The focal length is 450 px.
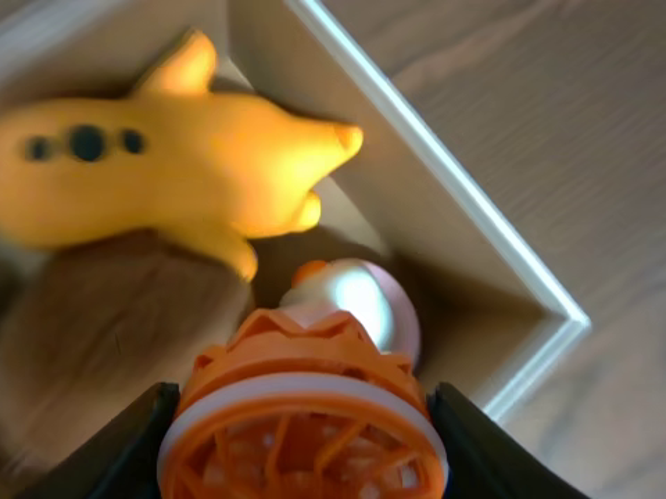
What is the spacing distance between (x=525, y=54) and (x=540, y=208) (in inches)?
3.71

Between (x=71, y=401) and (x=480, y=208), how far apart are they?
15.1 centimetres

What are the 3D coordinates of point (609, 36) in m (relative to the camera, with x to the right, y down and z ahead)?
(0.171, -0.133, 0.294)

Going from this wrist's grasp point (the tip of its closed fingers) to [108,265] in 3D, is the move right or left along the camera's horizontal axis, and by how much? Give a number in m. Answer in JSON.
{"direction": "left", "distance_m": 0.070}

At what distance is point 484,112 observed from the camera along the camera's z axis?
27.1cm

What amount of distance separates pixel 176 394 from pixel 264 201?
0.349ft

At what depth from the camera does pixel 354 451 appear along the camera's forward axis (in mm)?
72

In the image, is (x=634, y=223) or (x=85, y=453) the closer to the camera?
(x=85, y=453)

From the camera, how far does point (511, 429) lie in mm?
253

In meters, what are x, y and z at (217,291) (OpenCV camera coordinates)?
(-0.043, 0.016, 0.165)

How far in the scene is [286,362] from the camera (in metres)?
0.073

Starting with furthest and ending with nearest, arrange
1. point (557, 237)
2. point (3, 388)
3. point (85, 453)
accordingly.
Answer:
point (557, 237), point (3, 388), point (85, 453)

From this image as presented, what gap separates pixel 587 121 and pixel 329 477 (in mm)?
285

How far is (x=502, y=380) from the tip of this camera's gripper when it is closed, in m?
0.082

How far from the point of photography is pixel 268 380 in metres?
0.070

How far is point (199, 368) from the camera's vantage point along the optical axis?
0.267ft

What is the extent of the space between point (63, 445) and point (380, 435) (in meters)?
0.122

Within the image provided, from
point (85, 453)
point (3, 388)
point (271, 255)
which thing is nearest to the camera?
point (85, 453)

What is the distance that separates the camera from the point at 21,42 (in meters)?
0.132

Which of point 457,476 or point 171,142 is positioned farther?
point 171,142

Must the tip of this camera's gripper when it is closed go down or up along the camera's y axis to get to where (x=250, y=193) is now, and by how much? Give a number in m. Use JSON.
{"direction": "up", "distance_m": 0.056}

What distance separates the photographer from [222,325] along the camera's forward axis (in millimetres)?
161

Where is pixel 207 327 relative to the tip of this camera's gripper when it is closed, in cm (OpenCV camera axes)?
(-3.6, -0.6, 6.3)

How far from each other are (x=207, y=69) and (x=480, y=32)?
7.03 inches

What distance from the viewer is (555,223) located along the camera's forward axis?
0.273 m

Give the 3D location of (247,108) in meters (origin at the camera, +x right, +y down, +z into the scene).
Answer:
(-0.034, -0.056, 0.177)

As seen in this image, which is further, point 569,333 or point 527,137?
point 527,137
